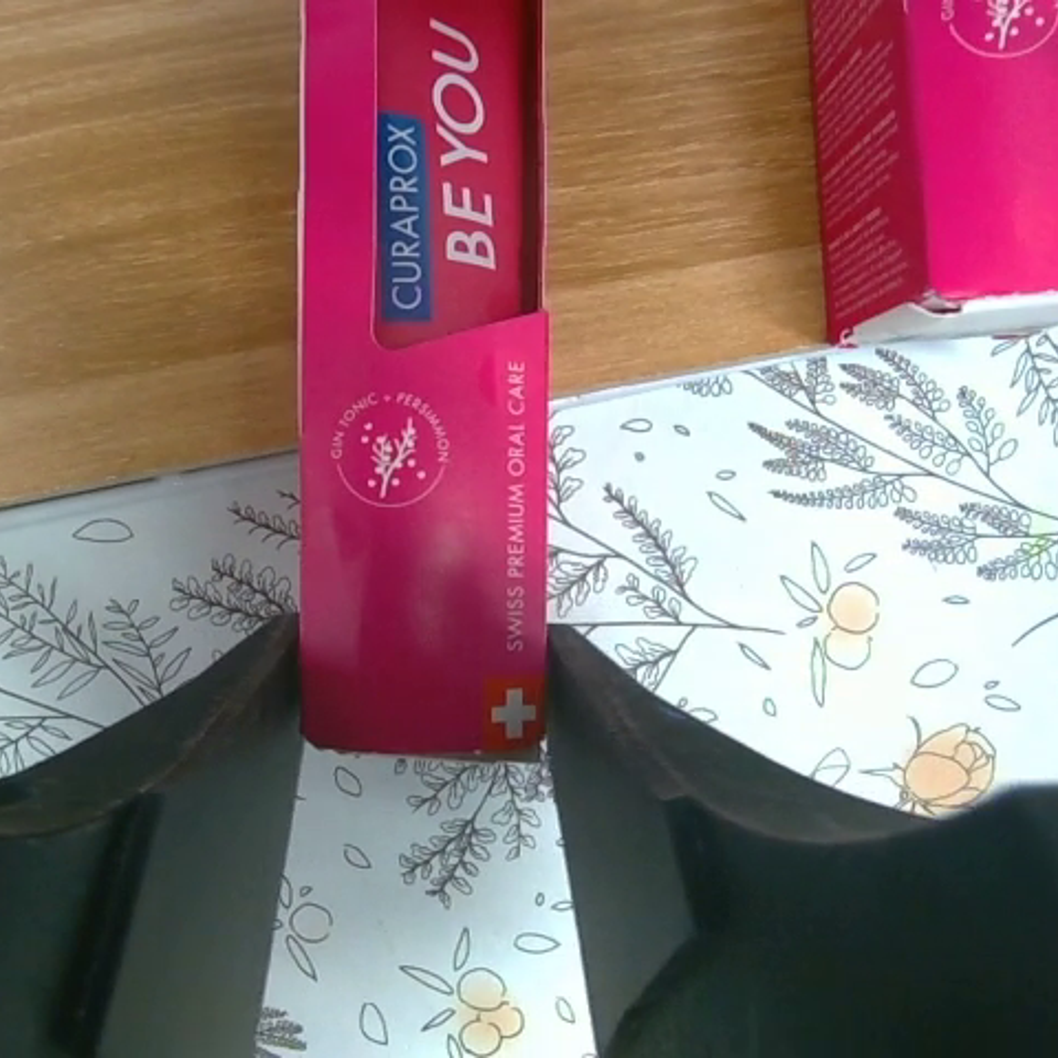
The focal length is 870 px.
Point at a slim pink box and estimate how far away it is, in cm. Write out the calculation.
Location: (426, 340)
Opposite edges: (300, 378), (547, 378)
Size in pixels = 547 - 300 = 247 px
Real size ≈ 3.5 cm
Distance = focal length · real size / size in pixels = 870 · 3.5 / 247 = 12.3 cm
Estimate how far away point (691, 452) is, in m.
0.173
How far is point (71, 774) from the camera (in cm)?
8.1
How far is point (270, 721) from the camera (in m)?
0.118
